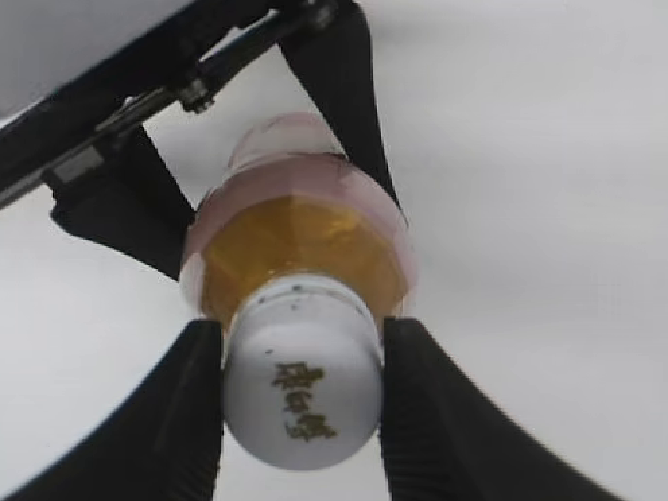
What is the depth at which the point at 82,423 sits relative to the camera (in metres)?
0.318

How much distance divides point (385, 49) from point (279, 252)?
20.9 centimetres

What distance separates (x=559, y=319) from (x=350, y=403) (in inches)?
10.86

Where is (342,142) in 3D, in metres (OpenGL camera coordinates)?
(0.003, 0.031, -0.189)

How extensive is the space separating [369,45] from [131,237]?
87 millimetres

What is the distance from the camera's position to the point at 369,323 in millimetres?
116

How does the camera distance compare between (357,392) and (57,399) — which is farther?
(57,399)

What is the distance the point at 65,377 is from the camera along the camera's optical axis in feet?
1.030

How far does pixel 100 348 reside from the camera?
31.5 cm

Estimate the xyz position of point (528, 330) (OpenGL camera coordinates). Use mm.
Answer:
(103, -42, -357)

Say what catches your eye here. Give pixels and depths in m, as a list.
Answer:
- white cap (302, 388): 0.110 m

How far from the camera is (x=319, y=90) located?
0.592 feet

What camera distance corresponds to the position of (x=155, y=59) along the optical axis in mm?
153

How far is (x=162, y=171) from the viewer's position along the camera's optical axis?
212mm

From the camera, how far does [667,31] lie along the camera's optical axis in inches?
13.80

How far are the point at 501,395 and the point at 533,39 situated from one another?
0.185 meters

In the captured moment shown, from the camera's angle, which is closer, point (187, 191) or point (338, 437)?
point (338, 437)

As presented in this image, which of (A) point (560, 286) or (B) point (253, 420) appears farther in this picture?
(A) point (560, 286)
